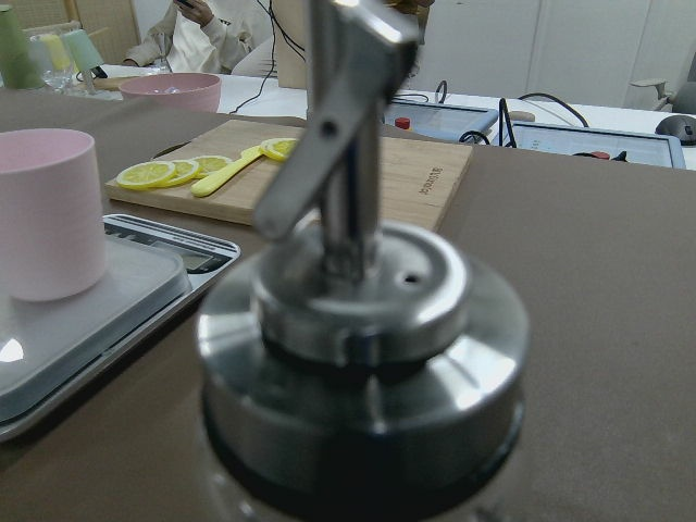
depth difference (the spot at [497, 127] farther than the spot at [356, 332]):
0.883 m
depth difference (the spot at [382, 204] farther than the spot at [72, 212]):
0.183 m
depth difference (the spot at [207, 75] farther than the spot at [364, 206]):
0.975 m
the spot at [456, 340] range from camera:
0.104 m
point-to-point distance the spot at [382, 204]–the spot at [207, 75]:
0.777 m
